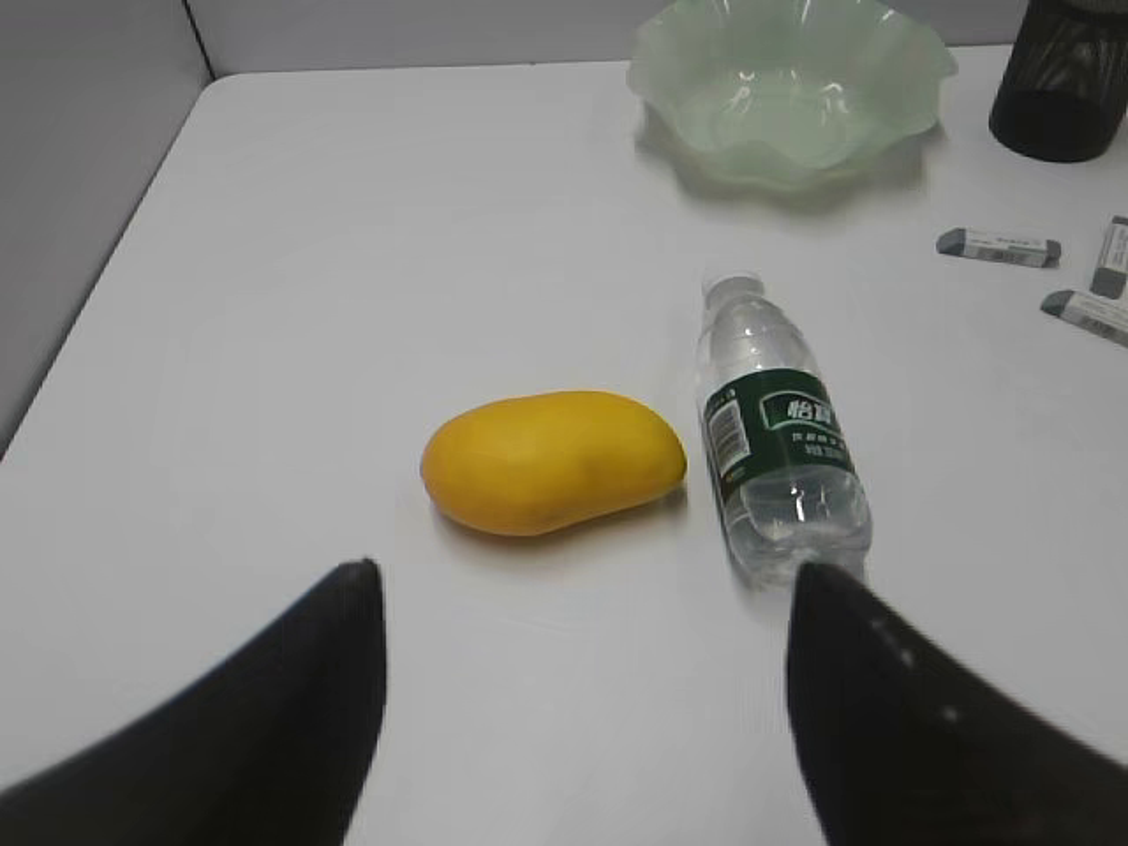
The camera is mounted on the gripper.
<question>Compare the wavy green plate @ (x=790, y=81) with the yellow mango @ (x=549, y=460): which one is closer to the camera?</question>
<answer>The yellow mango.</answer>
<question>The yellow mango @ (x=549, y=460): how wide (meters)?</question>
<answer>0.062 meters.</answer>
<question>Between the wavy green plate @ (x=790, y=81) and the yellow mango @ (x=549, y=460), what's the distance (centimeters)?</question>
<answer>41.6 centimeters.</answer>
